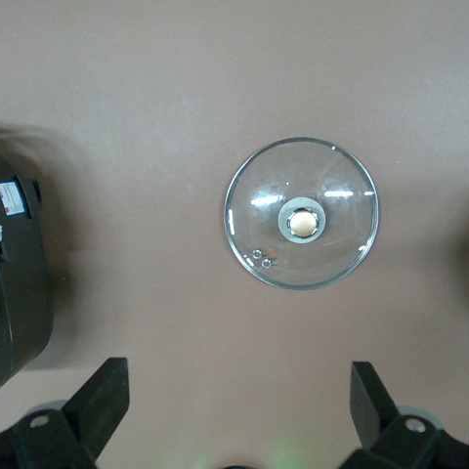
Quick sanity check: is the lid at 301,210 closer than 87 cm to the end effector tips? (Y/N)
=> Y
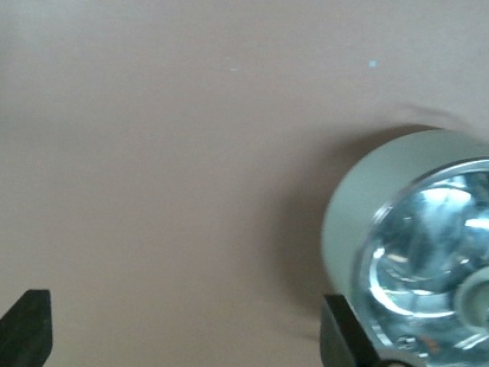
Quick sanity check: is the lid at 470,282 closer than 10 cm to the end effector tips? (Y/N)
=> N
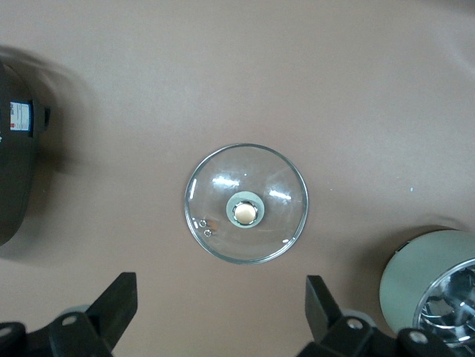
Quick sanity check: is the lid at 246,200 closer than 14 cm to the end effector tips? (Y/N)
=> N
